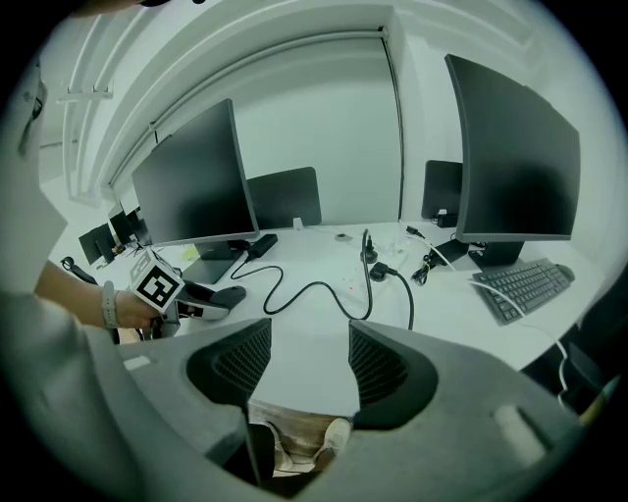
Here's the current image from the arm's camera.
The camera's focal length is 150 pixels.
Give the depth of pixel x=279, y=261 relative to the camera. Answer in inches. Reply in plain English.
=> Pixel x=279, y=261 appears at a camera distance of 17.9 inches.
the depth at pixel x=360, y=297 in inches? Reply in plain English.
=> The camera sees pixel x=360, y=297 at a depth of 11.1 inches.
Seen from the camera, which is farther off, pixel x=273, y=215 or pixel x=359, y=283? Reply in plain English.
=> Between pixel x=359, y=283 and pixel x=273, y=215, the one that lies farther from the camera is pixel x=273, y=215.
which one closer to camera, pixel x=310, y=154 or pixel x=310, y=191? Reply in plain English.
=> The nearer to the camera, of pixel x=310, y=154 and pixel x=310, y=191, is pixel x=310, y=191.
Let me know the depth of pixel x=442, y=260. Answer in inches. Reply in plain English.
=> Pixel x=442, y=260 has a depth from the camera of 11.9 inches.
